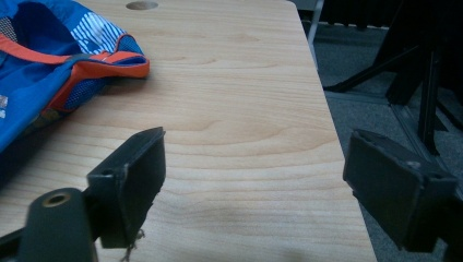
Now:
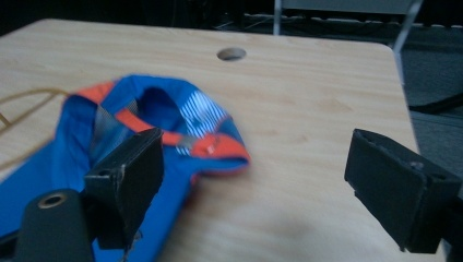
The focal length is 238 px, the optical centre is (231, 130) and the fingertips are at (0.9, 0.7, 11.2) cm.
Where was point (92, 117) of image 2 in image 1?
out of view
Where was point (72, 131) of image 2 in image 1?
out of view
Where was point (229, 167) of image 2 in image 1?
[124, 66]
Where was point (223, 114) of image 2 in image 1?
[122, 32]
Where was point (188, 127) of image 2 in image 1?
[82, 49]
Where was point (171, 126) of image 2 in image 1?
[63, 52]
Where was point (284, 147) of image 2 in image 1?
[193, 67]
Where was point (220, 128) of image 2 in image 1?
[119, 46]
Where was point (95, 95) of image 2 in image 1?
out of view
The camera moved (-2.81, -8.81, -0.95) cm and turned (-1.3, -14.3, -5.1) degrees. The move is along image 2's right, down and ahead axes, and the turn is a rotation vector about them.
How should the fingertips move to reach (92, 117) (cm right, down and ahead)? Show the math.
Same point in image 1: out of view, so can't triangulate
Depth ≈ 26.0 cm
Right of the camera = (x - centre x) * depth / focal length = (92 - 231) * 26.0 / 238 = -15.2 cm
Down from the camera = (y - centre y) * depth / focal length = (117 - 130) * 26.0 / 238 = -1.4 cm
From the fingertips = (right, down, depth) - fingertips = (-15.2, -1.4, 26.0) - (0.9, 0.7, 11.2) = (-16.1, -2.1, 14.8) cm
Is that point where the fingertips would close? no
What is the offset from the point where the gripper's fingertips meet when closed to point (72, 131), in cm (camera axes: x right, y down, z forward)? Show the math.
Same point in image 1: out of view, so can't triangulate
Depth ≈ 24.4 cm
Right of the camera = (x - centre x) * depth / focal length = (72 - 231) * 24.4 / 238 = -16.3 cm
Down from the camera = (y - centre y) * depth / focal length = (131 - 130) * 24.4 / 238 = 0.1 cm
From the fingertips = (right, down, depth) - fingertips = (-16.3, 0.1, 24.4) - (0.9, 0.7, 11.2) = (-17.2, -0.6, 13.2) cm
Is that point where the fingertips would close? no
